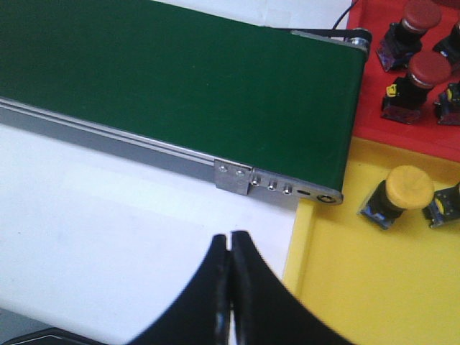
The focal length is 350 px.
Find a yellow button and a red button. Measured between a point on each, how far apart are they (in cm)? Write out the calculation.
Yellow button: pixel (410, 185), depth ≈ 29.0 cm
Red button: pixel (422, 14), depth ≈ 36.1 cm
Difference across the image ≈ 17.6 cm
Depth difference = 36.1 - 29.0 = 7.1 cm
Total distance = √(difference across the image² + depth difference²) = √(17.6² + 7.1²) = 19.0 cm
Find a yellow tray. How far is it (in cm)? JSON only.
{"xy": [384, 287], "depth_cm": 33.0}
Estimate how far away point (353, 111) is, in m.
0.328
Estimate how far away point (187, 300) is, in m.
0.076
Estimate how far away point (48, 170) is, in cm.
37.5
